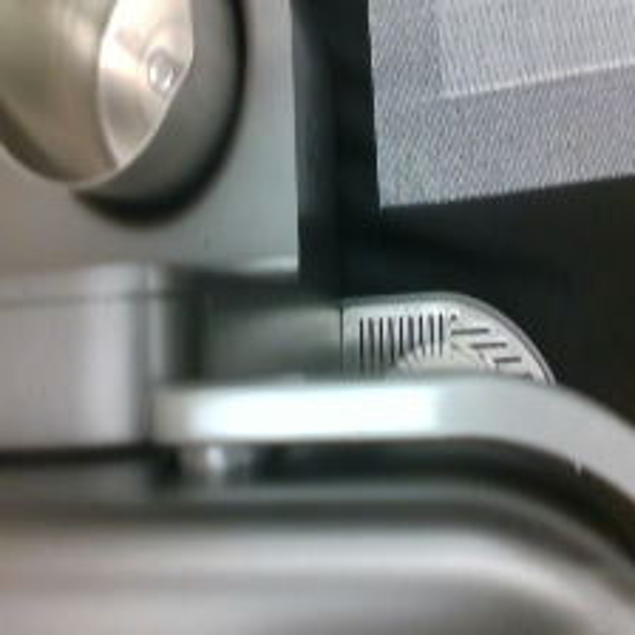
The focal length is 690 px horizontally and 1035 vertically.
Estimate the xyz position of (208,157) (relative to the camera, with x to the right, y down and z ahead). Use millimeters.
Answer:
(-51, -45, 295)

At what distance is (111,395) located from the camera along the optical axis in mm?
163

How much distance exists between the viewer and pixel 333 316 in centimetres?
38.0

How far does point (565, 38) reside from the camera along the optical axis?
403mm

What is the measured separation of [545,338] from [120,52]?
0.25 metres

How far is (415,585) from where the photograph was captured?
11.2cm

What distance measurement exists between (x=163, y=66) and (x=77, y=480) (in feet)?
0.73

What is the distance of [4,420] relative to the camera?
16.6 centimetres

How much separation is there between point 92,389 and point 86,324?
0.034 ft

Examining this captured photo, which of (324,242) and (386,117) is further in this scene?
(386,117)

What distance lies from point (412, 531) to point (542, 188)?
1.042 feet

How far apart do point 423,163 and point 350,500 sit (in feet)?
1.01

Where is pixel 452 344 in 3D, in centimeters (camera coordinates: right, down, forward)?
(7.0, 1.0, 39.0)

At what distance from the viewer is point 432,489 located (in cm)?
12.2

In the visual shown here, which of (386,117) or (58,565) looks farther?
(386,117)

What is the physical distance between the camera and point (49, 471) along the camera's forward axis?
0.15 metres

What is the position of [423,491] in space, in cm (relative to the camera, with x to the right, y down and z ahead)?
(1.7, 2.0, 12.1)

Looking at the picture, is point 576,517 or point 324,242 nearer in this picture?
point 576,517

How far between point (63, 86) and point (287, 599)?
267 millimetres

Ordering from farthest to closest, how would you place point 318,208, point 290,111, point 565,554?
1. point 318,208
2. point 290,111
3. point 565,554

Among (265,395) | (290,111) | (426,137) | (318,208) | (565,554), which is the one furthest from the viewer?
(426,137)

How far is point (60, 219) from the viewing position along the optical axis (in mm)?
311

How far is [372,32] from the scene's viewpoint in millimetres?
421
